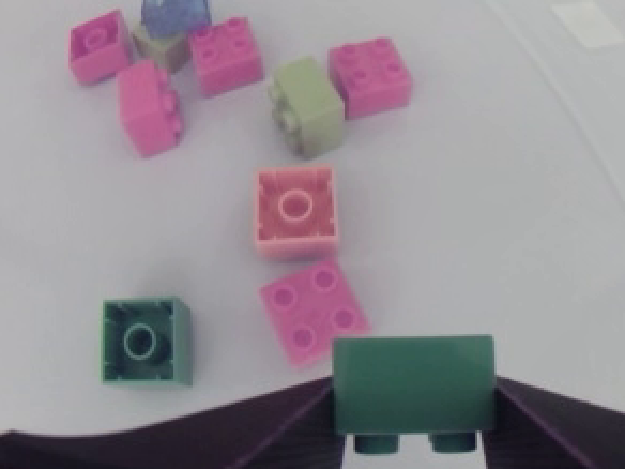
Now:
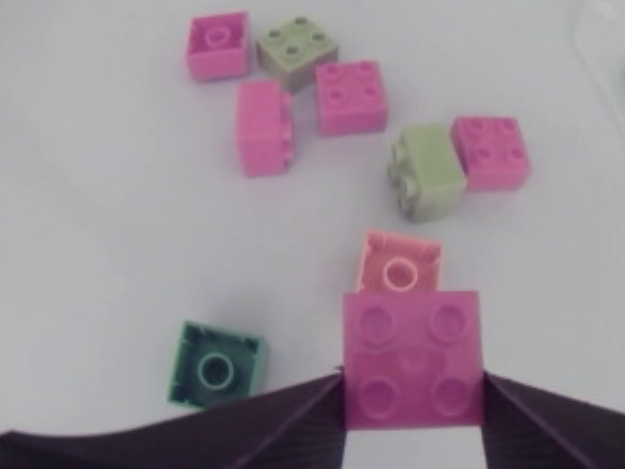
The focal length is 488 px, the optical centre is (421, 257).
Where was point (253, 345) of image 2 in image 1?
[169, 307]
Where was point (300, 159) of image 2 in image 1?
[190, 128]
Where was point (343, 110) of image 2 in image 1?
[218, 69]
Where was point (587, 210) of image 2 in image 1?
[482, 109]
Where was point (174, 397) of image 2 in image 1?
[107, 376]
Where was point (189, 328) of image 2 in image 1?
[109, 308]
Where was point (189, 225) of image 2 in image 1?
[97, 215]
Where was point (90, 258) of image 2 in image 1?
[17, 272]
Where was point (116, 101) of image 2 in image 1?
[16, 123]
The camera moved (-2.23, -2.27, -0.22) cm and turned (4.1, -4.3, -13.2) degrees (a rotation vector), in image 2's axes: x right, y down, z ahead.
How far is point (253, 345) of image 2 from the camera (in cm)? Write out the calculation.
In image 1: (169, 307)
Lens distortion: too large to triangulate
Estimated depth ~ 17.1 cm
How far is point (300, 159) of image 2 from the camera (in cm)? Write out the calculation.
In image 1: (190, 128)
Lens distortion: too large to triangulate
Estimated depth ~ 22.1 cm
